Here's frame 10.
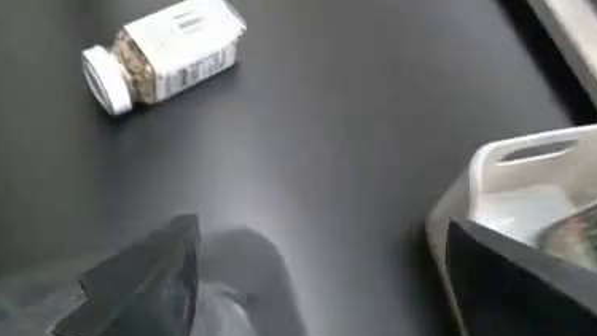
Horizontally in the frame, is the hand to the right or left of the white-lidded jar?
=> right
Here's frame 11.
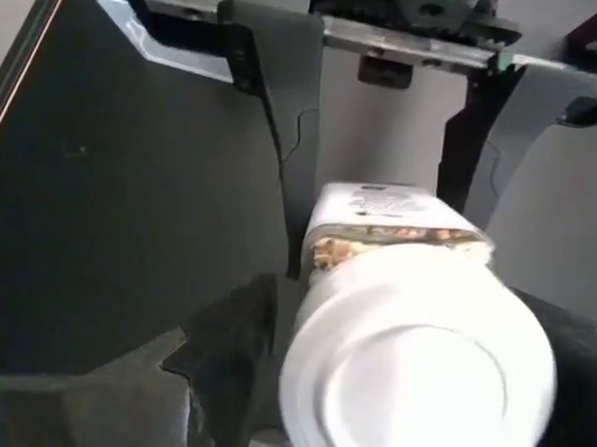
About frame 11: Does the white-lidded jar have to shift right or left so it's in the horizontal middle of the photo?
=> left
